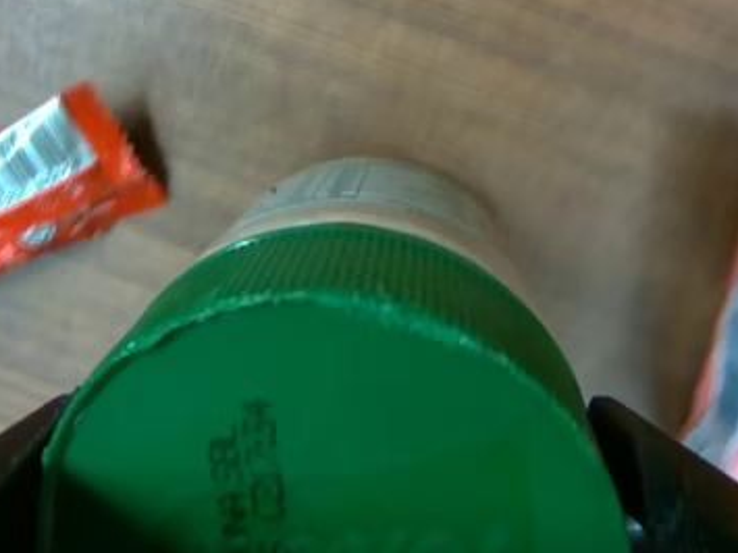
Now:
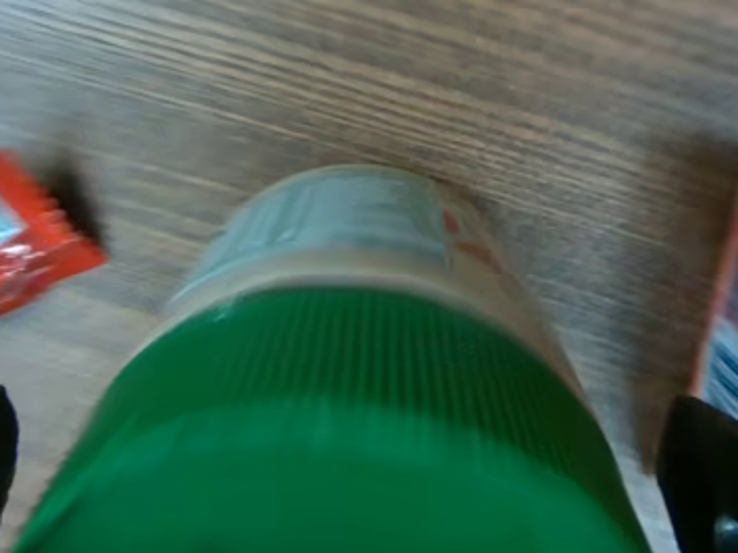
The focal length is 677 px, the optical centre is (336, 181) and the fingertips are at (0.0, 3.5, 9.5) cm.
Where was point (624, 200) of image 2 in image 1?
[654, 172]
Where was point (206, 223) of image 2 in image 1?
[261, 174]
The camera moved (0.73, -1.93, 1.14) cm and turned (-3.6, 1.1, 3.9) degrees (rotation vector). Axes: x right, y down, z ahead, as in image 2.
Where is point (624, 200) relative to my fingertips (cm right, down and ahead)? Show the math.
Match in image 1: (654, 172)
Lens distortion: small
Without the rotation = (654, 172) rotated by (3.6, -1.1, -3.9) degrees = (637, 109)
Parallax in y = 109 - 200 = -91 px
Pixels from centre = 109 - 181 = -72 px
Depth = (focal length * move down - pixels from centre * move ahead) / parallax = (677 * (-1.93) - (-72) * 1.14) / (-91) = (-1306.61 - (-82.08)) / (-91) = -1224.53 / (-91) = 13.5 cm
Right of the camera = (x - centre x) * depth / focal length = (624 - 336) * 13.5 / 677 = 5.7 cm
Down from the camera = (y - centre y) * depth / focal length = (200 - 181) * 13.5 / 677 = 0.4 cm
Offset = (right, down, depth) - fingertips = (5.7, 0.4, 13.5) - (0.0, 3.5, 9.5) = (5.7, -3.1, 4.0) cm
Between the fingers? no
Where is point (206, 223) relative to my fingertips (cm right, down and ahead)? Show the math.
Match in image 1: (261, 174)
Lens distortion: small
Without the rotation = (261, 174) rotated by (3.6, -1.1, -3.9) degrees = (246, 137)
Parallax in y = 137 - 223 = -86 px
Pixels from centre = 137 - 181 = -44 px
Depth = (focal length * move down - pixels from centre * move ahead) / parallax = (677 * (-1.93) - (-44) * 1.14) / (-86) = (-1306.61 - (-50.16)) / (-86) = -1256.45 / (-86) = 14.6 cm
Right of the camera = (x - centre x) * depth / focal length = (206 - 336) * 14.6 / 677 = -2.8 cm
Down from the camera = (y - centre y) * depth / focal length = (223 - 181) * 14.6 / 677 = 0.9 cm
Offset = (right, down, depth) - fingertips = (-2.8, 0.9, 14.6) - (0.0, 3.5, 9.5) = (-2.8, -2.6, 5.1) cm
Between the fingers? no
